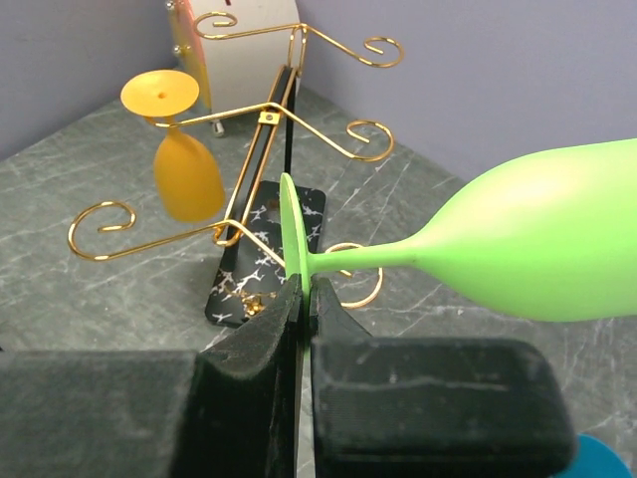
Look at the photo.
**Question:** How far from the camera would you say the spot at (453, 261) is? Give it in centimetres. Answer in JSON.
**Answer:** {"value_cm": 16.0}

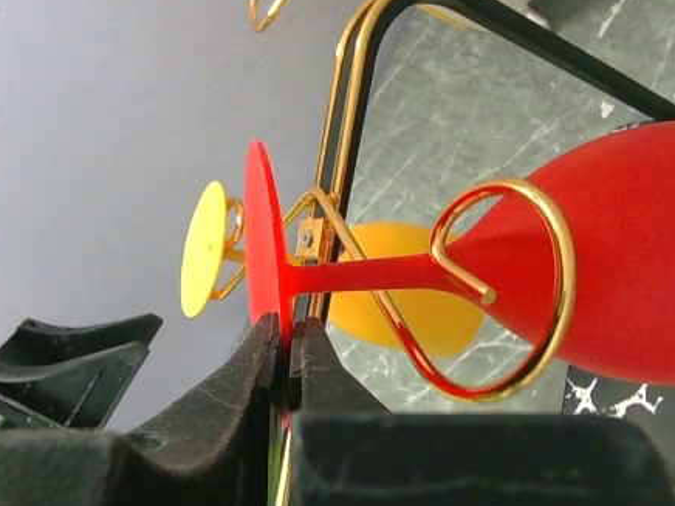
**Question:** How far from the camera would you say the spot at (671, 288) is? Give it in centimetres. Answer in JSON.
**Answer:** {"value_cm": 15.3}

